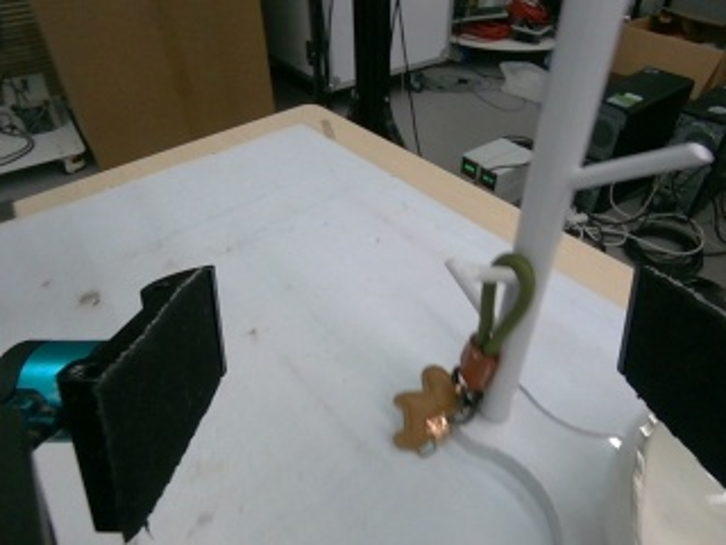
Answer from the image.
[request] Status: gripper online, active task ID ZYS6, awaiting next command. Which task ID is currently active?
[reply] ZYS6
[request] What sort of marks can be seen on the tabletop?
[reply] Small dark smudges and scuffs
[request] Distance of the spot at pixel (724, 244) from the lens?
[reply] The depth is 4.8 ft.
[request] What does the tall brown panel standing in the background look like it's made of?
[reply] It looks like it's made of cardboard.
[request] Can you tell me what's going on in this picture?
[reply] A keychain with a cord loop hangs from a peg on a pale stand on a table, with gripper fingers at either side and a cluttered room behind.
